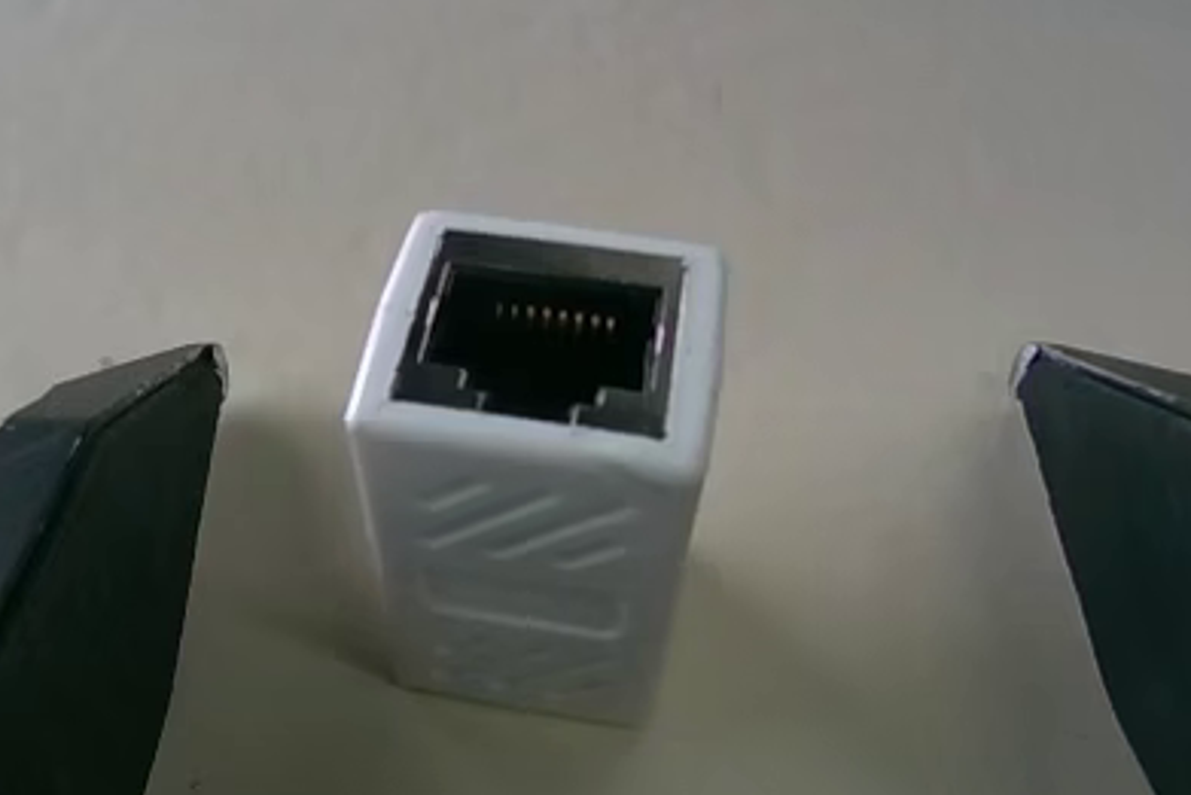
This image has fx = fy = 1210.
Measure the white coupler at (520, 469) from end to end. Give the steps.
Physical size ≈ 3.7 cm
Opposite edges: (482, 701), (561, 229)
Size in the image = √((561 - 482)² + (701 - 229)²) = 479 px
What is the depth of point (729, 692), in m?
0.095
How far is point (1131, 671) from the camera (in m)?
0.083
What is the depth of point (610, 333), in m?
0.085
